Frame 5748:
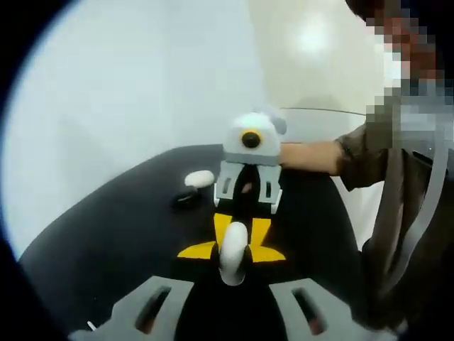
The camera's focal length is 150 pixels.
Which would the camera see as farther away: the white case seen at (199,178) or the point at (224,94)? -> The point at (224,94)
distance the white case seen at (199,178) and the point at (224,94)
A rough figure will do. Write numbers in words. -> Forty-eight centimetres
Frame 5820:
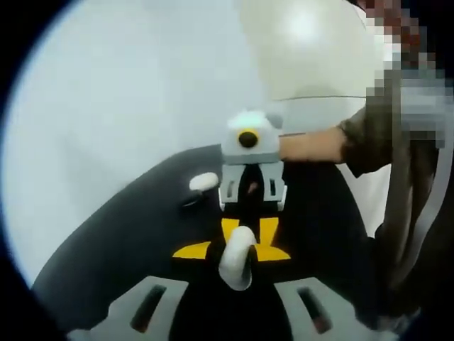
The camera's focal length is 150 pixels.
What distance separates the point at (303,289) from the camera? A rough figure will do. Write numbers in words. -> Five centimetres
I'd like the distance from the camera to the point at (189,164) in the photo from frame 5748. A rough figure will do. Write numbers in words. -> Forty-six centimetres
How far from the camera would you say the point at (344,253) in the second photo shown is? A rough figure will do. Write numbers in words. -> Eleven centimetres
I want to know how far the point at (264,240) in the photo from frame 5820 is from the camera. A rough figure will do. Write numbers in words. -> Fourteen centimetres
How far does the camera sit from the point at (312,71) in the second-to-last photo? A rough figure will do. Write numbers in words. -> Forty-four centimetres
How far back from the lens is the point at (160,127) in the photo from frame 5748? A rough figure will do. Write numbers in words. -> Sixty-nine centimetres
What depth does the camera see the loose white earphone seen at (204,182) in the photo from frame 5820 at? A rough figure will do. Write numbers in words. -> Thirty centimetres
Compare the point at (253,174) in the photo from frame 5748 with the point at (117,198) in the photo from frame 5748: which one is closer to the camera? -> The point at (253,174) in the photo from frame 5748
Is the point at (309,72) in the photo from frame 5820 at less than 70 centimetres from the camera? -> Yes
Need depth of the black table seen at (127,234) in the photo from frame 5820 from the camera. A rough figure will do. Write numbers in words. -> Twenty-two centimetres
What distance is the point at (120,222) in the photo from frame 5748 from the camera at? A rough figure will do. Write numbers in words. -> Twenty-one centimetres
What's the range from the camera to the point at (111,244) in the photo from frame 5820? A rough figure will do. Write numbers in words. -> Twenty centimetres
